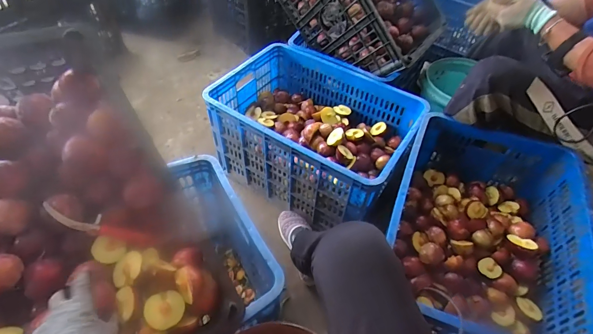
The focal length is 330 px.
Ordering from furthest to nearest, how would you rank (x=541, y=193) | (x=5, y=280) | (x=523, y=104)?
(x=541, y=193) → (x=523, y=104) → (x=5, y=280)

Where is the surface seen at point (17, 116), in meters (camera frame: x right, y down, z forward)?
(-0.445, -0.080, 0.527)

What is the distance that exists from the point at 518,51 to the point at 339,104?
56.6 centimetres

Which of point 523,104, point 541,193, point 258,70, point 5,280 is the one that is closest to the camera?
point 5,280

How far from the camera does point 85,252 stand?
507 mm

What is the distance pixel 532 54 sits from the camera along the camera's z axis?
0.841 m

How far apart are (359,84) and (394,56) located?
0.124 m

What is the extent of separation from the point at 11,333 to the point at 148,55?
142.8cm

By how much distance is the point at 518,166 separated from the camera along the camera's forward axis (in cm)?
90.7

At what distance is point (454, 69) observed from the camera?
1.089m

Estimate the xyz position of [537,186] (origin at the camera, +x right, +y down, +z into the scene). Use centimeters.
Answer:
(67.2, 5.5, 92.1)

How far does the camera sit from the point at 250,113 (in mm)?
1080

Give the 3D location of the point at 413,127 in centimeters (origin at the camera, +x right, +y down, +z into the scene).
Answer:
(29.9, -10.0, 84.4)

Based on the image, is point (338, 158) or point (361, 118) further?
point (361, 118)

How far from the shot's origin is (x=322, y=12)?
1.043 m

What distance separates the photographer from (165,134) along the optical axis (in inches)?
48.30

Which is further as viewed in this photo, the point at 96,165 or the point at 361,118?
the point at 361,118

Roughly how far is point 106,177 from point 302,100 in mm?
740

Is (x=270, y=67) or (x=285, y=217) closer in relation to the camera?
(x=285, y=217)

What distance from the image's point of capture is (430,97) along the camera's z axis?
1.062m

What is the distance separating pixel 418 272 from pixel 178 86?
46.30 inches

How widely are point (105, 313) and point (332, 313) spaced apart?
31.4 cm

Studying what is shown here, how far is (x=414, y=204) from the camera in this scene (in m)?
0.852
